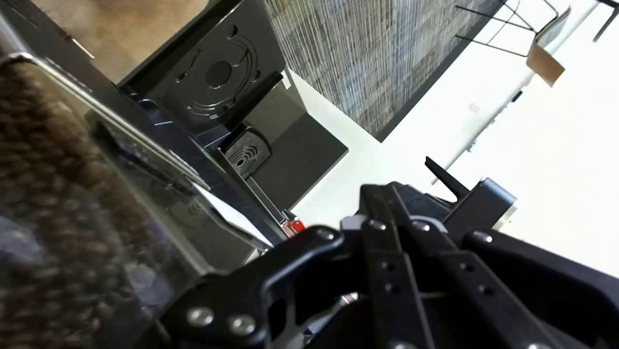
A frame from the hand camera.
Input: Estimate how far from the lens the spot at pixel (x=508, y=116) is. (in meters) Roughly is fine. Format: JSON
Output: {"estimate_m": 3.60}
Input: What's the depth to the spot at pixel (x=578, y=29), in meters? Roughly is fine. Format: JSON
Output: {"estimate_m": 3.06}
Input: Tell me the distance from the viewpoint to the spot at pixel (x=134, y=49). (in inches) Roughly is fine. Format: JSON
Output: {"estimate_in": 20}
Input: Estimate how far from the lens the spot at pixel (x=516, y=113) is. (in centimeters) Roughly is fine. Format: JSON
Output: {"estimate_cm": 351}
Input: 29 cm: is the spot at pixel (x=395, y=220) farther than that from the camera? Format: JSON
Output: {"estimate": false}
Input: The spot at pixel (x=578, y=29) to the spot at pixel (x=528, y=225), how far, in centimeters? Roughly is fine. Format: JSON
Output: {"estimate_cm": 166}
